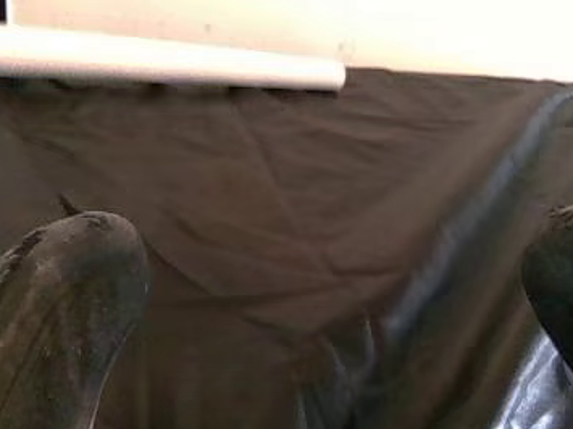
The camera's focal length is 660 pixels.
> What's the distance from my viewpoint to the spot at column 209, row 7?
Options: 14.8 in | 26.0 in
26.0 in
> How far is the spot at column 209, row 7 away from the spot at column 268, row 370?
Options: 6.1 in | 11.0 in | 19.5 in | 34.8 in
19.5 in
> Estimate depth: the spot at column 212, row 55.
Options: 9.9 in | 20.7 in
20.7 in
> How far from the camera would you say the spot at column 268, row 370 is?
Options: 6.6 in | 9.7 in
9.7 in
> Estimate the extra distance from the camera to the spot at column 331, row 2 compared with the spot at column 365, row 142.
Options: 12.9 in | 5.2 in | 8.2 in
8.2 in
> Report the depth value at the spot at column 378, row 97.
Options: 54.8 in | 23.7 in | 83.3 in | 36.1 in
23.7 in
> Quick one: depth of the spot at column 249, row 118?
Options: 19.4 in | 31.9 in
19.4 in
